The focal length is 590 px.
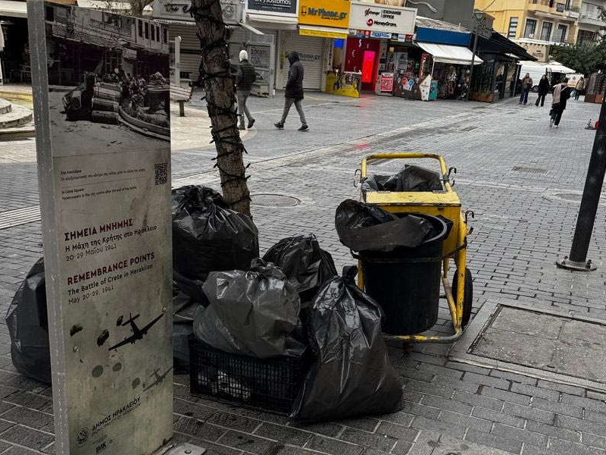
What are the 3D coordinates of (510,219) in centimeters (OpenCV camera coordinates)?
(277, -11, 796)

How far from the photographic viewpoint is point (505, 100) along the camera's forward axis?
37.0 m

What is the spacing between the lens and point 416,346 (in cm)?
417

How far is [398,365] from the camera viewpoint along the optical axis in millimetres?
3873

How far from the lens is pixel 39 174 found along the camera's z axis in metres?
2.05

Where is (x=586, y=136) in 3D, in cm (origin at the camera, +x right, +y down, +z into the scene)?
(902, -290, 1896)

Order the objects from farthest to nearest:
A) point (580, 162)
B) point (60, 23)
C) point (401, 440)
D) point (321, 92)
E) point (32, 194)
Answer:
point (321, 92), point (580, 162), point (32, 194), point (401, 440), point (60, 23)

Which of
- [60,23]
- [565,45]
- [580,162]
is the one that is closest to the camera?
[60,23]

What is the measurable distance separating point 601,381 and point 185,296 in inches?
105

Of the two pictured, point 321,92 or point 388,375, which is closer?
point 388,375

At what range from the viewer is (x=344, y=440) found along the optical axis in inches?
120

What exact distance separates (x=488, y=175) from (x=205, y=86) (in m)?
8.47

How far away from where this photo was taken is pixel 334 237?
22.0 ft

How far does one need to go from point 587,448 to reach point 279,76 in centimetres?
2804

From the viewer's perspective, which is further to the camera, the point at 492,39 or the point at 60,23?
the point at 492,39

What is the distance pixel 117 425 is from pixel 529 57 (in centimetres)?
4000

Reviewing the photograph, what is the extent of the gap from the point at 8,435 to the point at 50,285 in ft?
4.32

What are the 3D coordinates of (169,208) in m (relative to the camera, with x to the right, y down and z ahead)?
(-0.59, -0.08, 2.59)

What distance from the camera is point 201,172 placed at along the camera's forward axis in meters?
9.81

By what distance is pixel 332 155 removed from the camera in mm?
12440

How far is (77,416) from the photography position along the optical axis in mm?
2298

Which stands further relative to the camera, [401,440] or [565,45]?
[565,45]

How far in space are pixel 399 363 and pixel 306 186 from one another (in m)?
5.80
